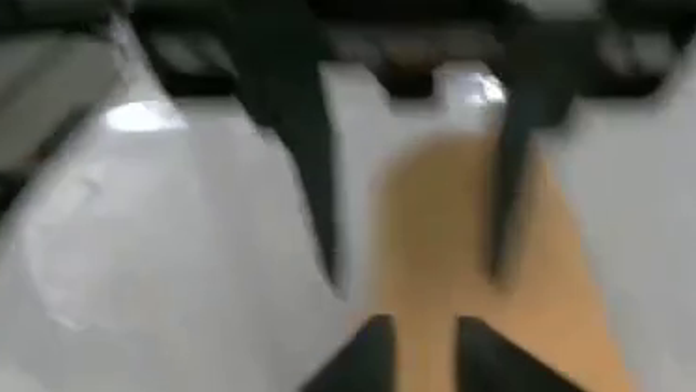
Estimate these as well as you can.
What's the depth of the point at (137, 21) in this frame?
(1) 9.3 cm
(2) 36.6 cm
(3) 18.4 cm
3
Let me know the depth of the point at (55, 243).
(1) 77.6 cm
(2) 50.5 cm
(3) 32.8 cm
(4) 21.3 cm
3
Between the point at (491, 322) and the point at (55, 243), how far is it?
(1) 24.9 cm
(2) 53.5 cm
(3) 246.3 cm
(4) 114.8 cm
1
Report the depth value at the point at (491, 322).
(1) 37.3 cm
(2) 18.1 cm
2
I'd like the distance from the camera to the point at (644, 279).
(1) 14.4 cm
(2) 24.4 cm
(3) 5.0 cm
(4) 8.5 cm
2
